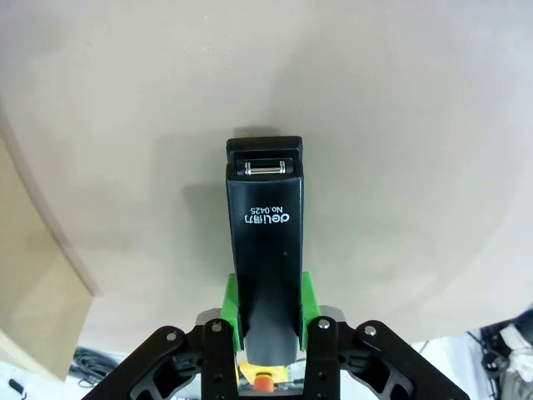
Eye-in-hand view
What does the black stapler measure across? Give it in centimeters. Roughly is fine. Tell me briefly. My estimate is 3 cm.
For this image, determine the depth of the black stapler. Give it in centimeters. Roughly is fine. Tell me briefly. Somewhere near 12 cm.
